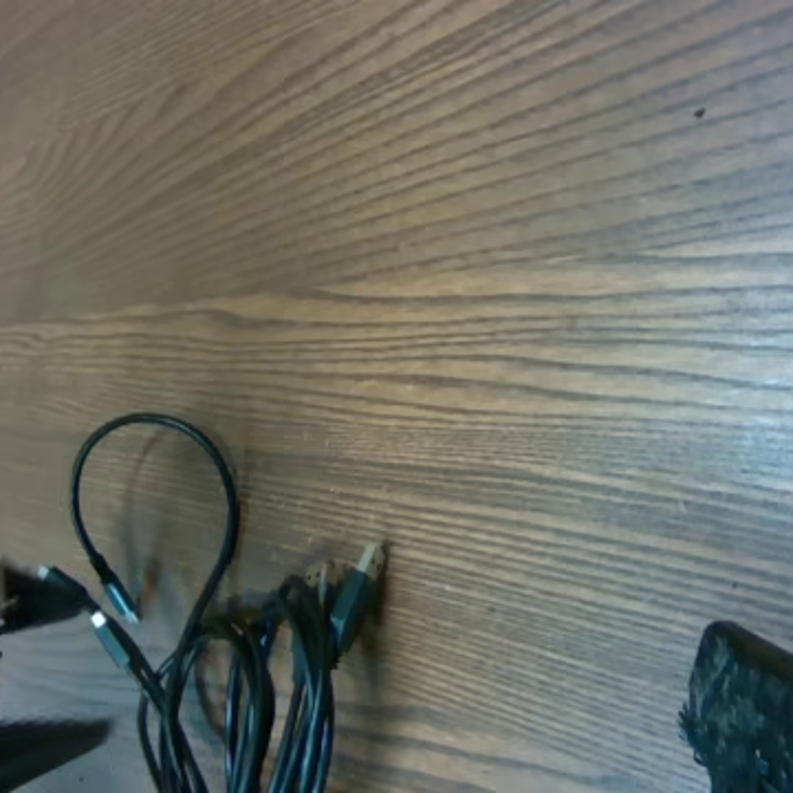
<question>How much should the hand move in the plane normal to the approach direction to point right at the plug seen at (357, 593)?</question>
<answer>right 3 mm / down 115 mm</answer>
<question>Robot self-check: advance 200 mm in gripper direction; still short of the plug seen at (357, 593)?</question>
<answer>no</answer>
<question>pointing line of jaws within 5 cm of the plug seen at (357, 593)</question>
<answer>no</answer>
